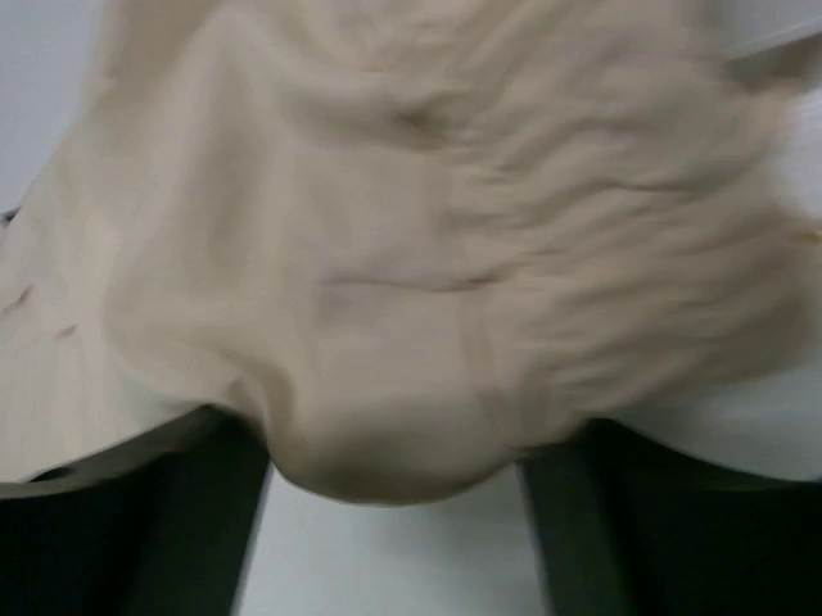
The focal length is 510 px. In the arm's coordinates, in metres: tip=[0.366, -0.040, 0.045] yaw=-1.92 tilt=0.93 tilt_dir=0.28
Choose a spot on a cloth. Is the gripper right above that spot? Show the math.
Cloth: at (429, 234)
Spot straight below the gripper: (395, 377)
Gap right in the image ≈ 0.008 m
Gap up in the image ≈ 0.041 m
Image right, in the arm's axes = (cos(yaw), sin(yaw)) = (cos(-1.92), sin(-1.92)) = (-0.342, -0.940)
Image up, in the arm's axes = (-sin(yaw), cos(yaw)) = (0.940, -0.342)
Move = gap right × image right + gap up × image up = 0.008 × (-0.342, -0.940) + 0.041 × (0.940, -0.342) = (0.036, -0.022) m
Target = tip + move = (0.366, -0.040) + (0.036, -0.022) = (0.402, -0.062) m
Length of the move = √(0.036² + (-0.022)²) = 0.042 m
Lined up (within 0.02 m)? 0.042 ≥ 0.02, so no
